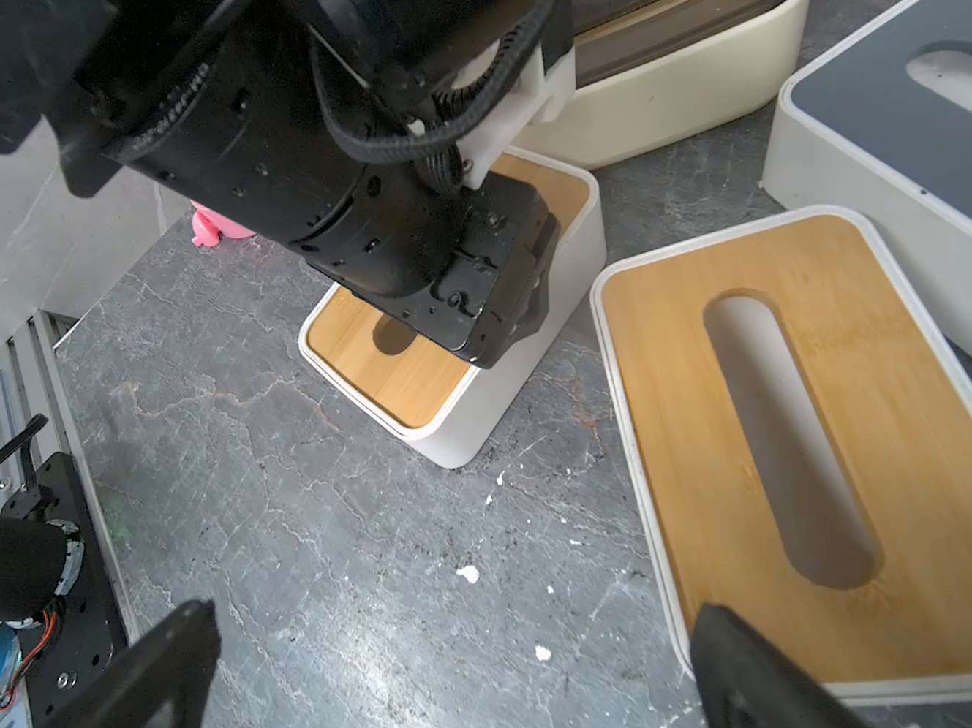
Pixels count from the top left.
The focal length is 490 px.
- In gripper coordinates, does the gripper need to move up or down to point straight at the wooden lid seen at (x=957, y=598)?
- Down
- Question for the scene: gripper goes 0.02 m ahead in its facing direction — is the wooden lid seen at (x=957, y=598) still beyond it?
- Yep
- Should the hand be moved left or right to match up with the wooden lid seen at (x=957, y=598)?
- Right
